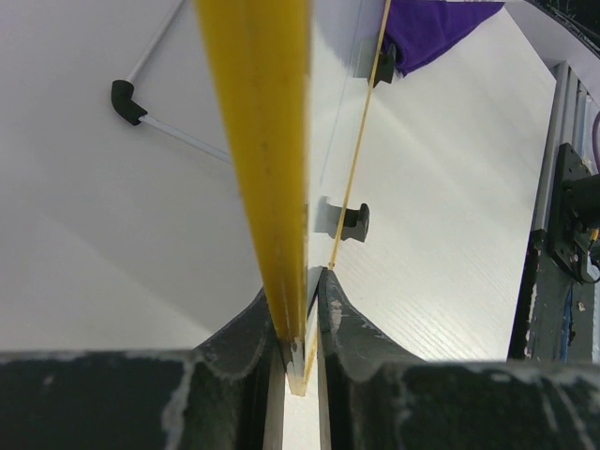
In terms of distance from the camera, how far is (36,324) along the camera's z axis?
175 millimetres

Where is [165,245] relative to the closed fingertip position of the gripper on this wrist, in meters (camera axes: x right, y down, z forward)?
(-0.071, -0.008, 0.066)

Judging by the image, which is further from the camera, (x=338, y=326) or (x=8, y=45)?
(x=8, y=45)

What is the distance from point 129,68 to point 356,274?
0.19 meters

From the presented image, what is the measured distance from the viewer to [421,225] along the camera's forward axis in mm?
332

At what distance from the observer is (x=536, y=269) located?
0.40 meters

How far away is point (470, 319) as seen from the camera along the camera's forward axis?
13.16 inches

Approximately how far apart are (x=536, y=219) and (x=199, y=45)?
389 mm

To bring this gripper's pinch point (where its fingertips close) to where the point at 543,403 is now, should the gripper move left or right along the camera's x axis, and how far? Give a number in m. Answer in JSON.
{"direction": "right", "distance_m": 0.019}

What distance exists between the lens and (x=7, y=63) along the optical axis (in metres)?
0.20

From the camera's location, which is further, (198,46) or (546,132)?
(546,132)

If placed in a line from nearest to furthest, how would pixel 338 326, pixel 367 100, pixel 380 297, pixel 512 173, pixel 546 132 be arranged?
pixel 338 326
pixel 380 297
pixel 367 100
pixel 512 173
pixel 546 132

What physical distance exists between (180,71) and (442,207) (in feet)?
0.78

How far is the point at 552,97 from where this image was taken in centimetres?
56.2

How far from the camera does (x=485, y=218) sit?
0.39 metres

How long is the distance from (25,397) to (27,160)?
195mm

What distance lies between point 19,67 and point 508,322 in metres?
0.40

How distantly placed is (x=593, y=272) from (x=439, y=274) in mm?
265

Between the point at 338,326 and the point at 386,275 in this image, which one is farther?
the point at 386,275

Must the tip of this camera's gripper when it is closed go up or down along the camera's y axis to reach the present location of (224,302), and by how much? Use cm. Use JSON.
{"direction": "down", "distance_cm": 2.4}

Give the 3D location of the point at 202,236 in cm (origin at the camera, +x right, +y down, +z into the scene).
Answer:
(-5.5, 0.7, 22.8)

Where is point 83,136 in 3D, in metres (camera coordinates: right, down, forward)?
(-0.111, -0.045, 0.208)

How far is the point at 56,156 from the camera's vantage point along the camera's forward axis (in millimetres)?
198

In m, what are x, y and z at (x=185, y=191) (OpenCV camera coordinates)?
(-0.065, -0.019, 0.230)

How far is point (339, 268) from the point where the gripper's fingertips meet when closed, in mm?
128

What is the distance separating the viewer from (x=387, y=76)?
347mm

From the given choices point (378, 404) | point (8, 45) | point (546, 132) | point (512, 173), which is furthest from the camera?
point (546, 132)
